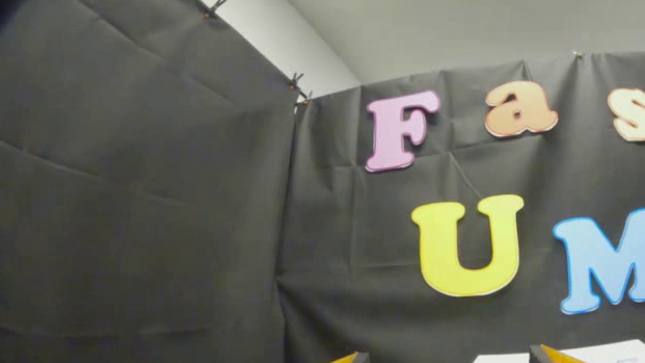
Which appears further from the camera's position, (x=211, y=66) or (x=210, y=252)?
(x=211, y=66)

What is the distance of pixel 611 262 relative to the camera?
0.627 meters

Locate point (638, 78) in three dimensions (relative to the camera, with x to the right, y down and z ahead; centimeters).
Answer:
(108.2, -48.3, 74.5)

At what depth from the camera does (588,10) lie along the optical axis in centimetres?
156.6

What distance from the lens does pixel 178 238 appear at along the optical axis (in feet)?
2.953

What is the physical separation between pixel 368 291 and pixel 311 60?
2211mm

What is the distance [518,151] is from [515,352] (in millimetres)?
704

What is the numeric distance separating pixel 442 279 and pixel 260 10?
7.474ft

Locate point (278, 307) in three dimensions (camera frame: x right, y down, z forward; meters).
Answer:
(-0.185, 0.490, 1.112)

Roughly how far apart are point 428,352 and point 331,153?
89.2 cm

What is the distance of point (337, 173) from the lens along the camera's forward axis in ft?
4.156

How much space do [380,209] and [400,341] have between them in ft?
1.608

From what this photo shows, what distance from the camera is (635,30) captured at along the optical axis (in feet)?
4.782

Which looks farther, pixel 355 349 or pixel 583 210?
pixel 355 349

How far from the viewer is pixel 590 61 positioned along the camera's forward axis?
2.874 feet

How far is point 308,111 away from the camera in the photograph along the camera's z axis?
1.499 metres

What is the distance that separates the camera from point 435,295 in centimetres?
86.9

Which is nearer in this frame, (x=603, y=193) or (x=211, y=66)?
(x=603, y=193)

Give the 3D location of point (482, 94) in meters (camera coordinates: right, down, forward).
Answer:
(0.563, -0.381, 1.085)

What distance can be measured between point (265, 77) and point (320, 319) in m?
1.094

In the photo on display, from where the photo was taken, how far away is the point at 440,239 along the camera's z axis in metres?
0.929
